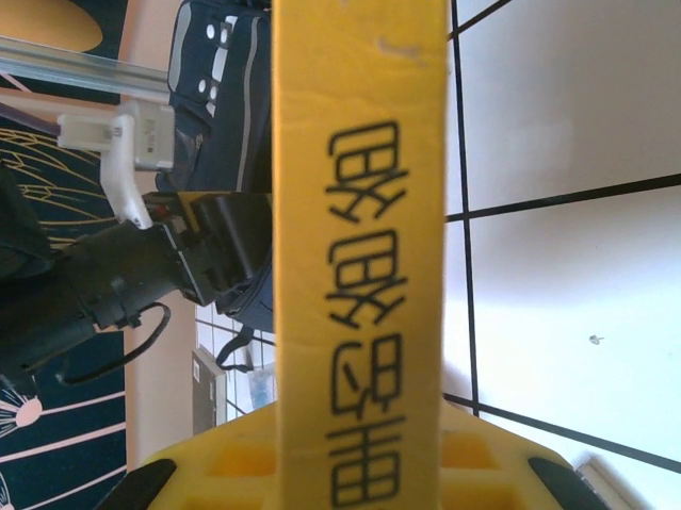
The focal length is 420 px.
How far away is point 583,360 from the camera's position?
0.566 feet

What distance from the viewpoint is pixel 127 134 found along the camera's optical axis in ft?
0.82

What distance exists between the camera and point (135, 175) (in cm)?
26.8

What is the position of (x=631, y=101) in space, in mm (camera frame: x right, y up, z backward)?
(109, 57, -156)

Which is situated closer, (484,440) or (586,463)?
(484,440)

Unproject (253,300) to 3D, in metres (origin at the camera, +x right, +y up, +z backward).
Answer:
(-0.070, -0.037, -0.336)

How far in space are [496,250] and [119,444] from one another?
2.414 ft

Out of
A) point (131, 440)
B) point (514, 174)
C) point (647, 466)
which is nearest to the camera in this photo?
point (647, 466)

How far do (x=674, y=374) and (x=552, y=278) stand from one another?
2.14 inches

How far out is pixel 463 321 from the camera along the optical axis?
0.23 meters

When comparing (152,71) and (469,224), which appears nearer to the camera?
(469,224)

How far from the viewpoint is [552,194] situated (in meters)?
0.18

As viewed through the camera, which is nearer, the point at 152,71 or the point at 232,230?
the point at 232,230

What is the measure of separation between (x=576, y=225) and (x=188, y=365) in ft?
2.33

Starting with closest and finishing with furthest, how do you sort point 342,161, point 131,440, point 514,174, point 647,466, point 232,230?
point 342,161
point 647,466
point 514,174
point 232,230
point 131,440

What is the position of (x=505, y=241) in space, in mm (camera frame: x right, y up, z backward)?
(80, 7, -203)

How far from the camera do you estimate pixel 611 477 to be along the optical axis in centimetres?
16.3

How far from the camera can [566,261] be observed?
0.18 m

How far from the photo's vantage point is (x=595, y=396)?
0.17 m

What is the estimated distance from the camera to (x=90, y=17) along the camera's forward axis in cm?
58.5

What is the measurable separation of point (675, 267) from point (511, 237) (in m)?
0.07

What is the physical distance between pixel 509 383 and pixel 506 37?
166 millimetres

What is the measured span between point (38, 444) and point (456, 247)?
73.5 centimetres
